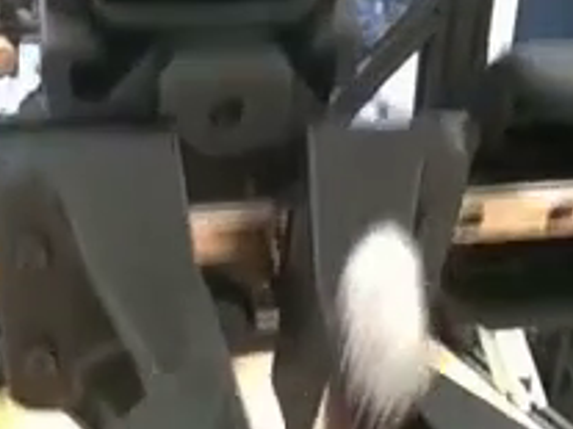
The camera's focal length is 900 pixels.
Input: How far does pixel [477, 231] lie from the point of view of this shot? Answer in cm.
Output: 18.3 centimeters.
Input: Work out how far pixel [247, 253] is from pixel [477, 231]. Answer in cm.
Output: 5.1 centimeters.
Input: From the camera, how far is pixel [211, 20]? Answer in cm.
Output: 16.4 centimeters.
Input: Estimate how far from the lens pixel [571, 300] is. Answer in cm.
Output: 19.1 centimeters.
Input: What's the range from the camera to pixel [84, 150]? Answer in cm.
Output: 14.2 centimeters.
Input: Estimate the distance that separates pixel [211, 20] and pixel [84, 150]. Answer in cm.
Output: 3.8 centimeters.
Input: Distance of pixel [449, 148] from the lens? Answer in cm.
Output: 16.4 centimeters.
